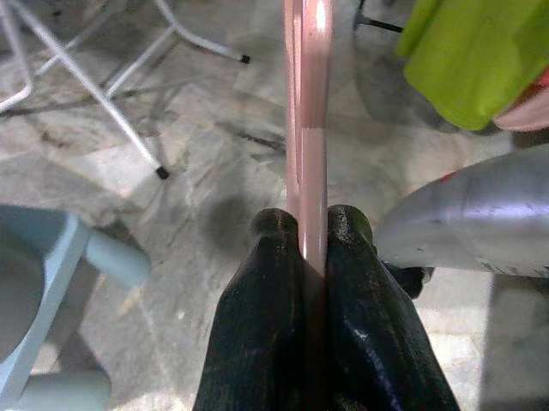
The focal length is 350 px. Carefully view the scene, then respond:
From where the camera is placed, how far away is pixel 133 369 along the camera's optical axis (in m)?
0.71

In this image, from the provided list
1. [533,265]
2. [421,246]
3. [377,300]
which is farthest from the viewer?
[421,246]

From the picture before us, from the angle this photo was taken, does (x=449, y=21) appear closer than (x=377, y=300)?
No

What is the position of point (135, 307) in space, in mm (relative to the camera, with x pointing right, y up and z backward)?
(-308, -231, -763)

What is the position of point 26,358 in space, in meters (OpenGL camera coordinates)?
(-0.335, -0.209, -0.466)

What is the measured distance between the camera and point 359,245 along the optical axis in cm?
7.2

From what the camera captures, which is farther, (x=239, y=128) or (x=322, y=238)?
(x=239, y=128)

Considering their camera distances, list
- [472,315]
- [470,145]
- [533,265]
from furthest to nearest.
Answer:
[470,145]
[472,315]
[533,265]

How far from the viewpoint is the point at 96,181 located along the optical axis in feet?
2.97

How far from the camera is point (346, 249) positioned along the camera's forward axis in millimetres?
71

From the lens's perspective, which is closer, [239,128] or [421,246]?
[421,246]

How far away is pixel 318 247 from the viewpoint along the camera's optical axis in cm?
7.2

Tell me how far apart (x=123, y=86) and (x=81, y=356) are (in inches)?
29.94

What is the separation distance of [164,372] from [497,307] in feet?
2.44

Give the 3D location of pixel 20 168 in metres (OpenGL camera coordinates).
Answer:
(-0.678, 0.091, -0.921)

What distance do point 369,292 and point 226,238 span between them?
2.598 feet

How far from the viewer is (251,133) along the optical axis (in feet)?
3.21

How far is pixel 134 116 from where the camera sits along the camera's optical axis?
1005 millimetres

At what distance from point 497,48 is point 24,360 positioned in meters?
1.01

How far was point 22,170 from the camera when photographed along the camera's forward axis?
919mm

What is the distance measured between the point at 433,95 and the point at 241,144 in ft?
1.75

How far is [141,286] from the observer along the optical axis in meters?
0.78

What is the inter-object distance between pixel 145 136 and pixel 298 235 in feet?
3.25
